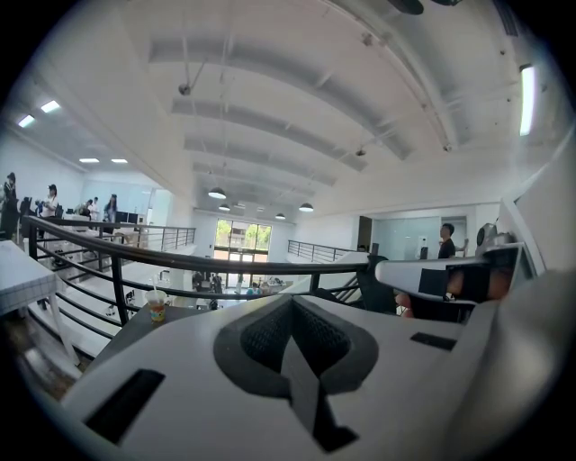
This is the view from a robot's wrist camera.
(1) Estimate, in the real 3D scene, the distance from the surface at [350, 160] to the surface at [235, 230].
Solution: ~6.02 metres
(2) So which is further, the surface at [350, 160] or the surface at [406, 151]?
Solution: the surface at [350, 160]
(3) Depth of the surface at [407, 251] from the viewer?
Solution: ~4.34 metres
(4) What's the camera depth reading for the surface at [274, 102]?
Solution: ~2.24 metres
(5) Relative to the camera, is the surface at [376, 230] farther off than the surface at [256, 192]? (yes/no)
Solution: no
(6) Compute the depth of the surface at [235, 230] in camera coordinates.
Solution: ~6.76 metres
